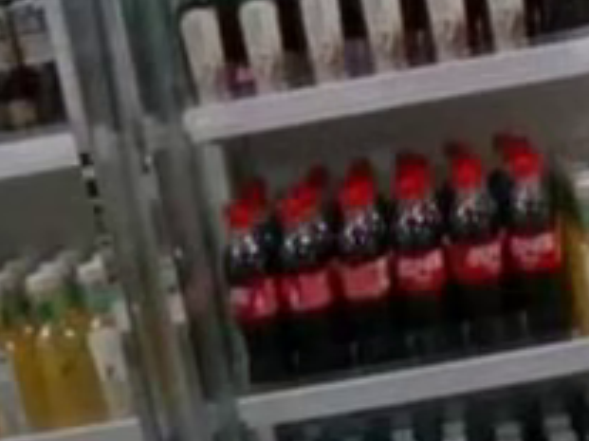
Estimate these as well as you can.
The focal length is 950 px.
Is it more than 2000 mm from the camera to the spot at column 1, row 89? No.
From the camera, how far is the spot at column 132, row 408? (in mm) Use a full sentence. The depth of the spot at column 132, row 408 is 1201 mm.
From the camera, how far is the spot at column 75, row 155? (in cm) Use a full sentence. Looking through the camera, the spot at column 75, row 155 is about 118.6 cm away.
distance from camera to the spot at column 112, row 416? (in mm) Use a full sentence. The depth of the spot at column 112, row 416 is 1206 mm.
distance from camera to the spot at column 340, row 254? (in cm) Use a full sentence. The range from the camera to the spot at column 340, row 254 is 117.7 cm.
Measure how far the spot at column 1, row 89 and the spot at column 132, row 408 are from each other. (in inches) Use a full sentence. Measured point to point, the spot at column 1, row 89 and the spot at column 132, row 408 are 16.8 in apart.
